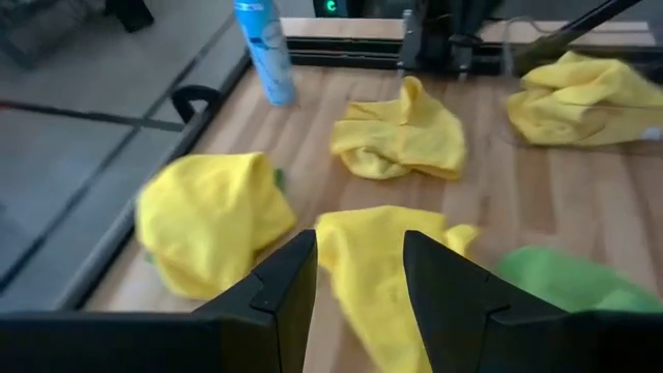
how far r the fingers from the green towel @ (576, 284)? 12.0 in
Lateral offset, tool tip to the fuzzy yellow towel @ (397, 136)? right by 3.2 in
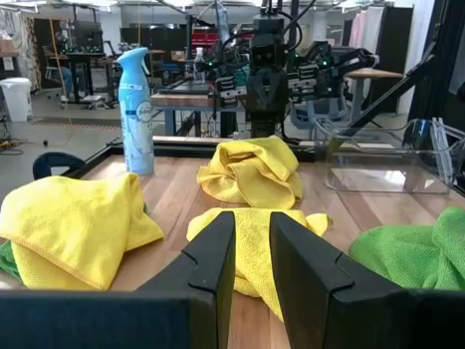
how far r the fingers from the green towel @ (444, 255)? 11.4 in
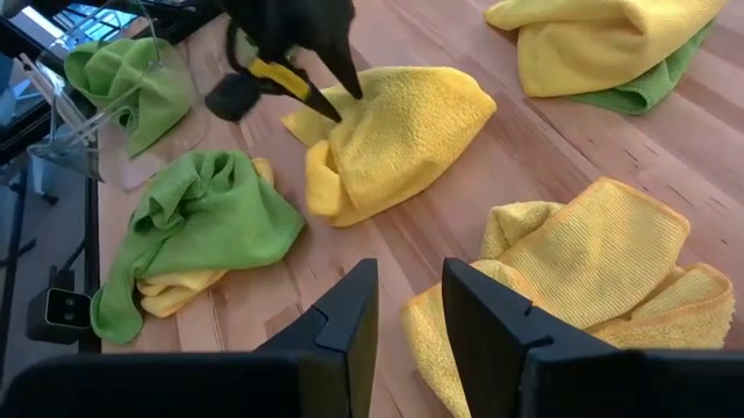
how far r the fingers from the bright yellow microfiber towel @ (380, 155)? 8.6 in
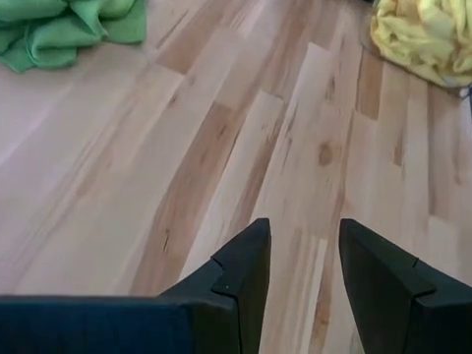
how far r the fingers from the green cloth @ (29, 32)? 15.4 in
